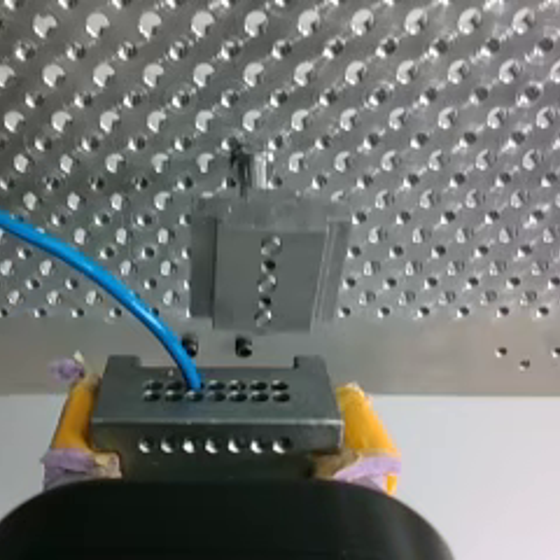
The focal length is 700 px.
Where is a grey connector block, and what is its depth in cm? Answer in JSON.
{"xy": [269, 236], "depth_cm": 19.2}
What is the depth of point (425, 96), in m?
0.29
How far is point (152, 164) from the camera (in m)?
0.31
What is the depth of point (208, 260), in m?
0.20
